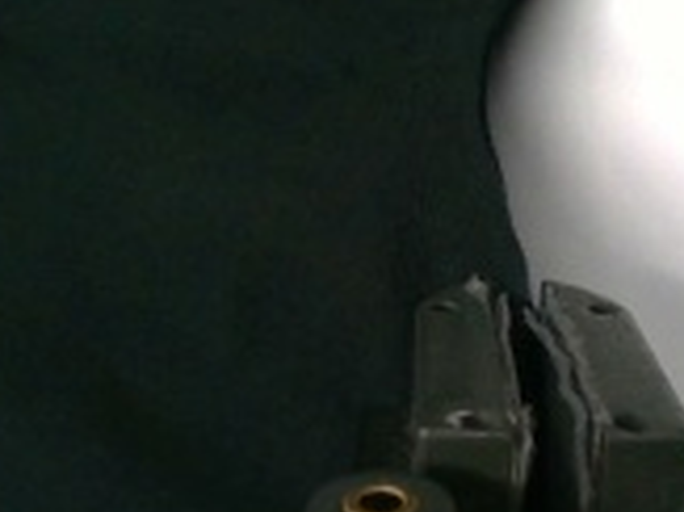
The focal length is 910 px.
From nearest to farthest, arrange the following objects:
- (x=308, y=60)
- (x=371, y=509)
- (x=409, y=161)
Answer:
(x=371, y=509)
(x=409, y=161)
(x=308, y=60)

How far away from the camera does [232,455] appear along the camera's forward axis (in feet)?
0.556

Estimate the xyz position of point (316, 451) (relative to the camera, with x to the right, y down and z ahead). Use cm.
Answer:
(-0.4, 3.4, 16.0)

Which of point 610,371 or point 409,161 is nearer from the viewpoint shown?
point 610,371

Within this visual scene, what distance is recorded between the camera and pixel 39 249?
0.757ft

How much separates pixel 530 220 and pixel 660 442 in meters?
0.093

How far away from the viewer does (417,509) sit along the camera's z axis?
0.069 meters

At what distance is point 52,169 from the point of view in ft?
0.802

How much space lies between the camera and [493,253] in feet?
0.534

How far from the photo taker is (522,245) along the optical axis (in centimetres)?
16.3

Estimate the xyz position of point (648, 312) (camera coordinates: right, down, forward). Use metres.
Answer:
(0.050, 0.009, 0.145)

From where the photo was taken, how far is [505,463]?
7.7 centimetres

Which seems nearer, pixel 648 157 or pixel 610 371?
pixel 610 371

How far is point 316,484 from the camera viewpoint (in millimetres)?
155

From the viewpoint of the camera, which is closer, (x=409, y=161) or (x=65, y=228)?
(x=409, y=161)

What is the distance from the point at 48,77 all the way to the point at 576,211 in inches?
6.61

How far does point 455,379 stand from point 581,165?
88mm

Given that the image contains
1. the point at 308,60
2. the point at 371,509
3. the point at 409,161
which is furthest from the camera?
the point at 308,60

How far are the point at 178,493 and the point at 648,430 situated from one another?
116 millimetres

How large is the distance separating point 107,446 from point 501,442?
127 mm

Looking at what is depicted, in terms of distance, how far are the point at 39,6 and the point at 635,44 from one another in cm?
18.9

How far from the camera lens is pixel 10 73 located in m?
0.278

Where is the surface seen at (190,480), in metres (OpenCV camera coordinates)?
(-0.028, 0.042, 0.172)
